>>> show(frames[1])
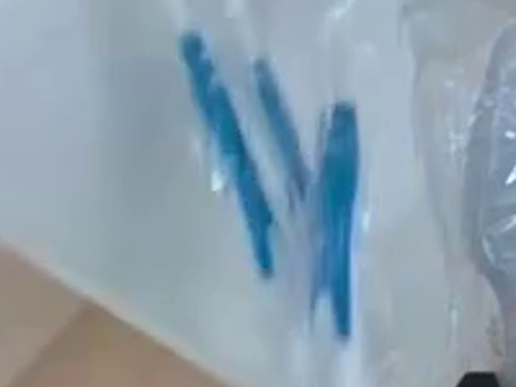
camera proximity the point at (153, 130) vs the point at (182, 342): point at (182, 342)
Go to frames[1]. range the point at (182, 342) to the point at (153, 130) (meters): 0.06
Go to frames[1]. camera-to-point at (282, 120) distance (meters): 0.21
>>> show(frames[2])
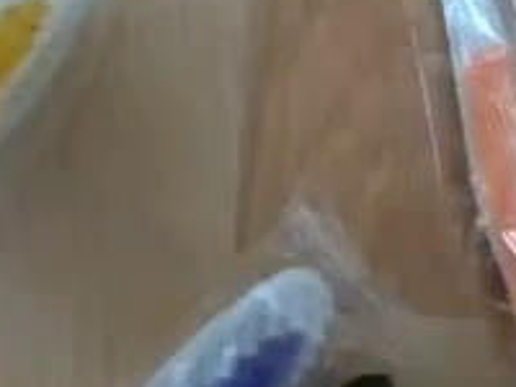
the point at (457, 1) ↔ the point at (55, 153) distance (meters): 0.06
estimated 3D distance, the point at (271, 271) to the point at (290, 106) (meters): 0.02
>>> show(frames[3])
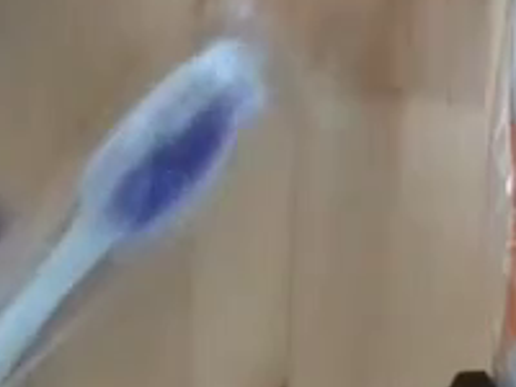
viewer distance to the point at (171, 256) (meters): 0.13
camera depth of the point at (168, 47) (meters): 0.13
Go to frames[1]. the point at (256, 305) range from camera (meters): 0.20
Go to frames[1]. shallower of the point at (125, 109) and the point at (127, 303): point at (127, 303)
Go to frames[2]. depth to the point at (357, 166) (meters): 0.11
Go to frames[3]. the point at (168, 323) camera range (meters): 0.13
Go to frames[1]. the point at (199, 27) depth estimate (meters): 0.21
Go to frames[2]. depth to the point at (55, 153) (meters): 0.12
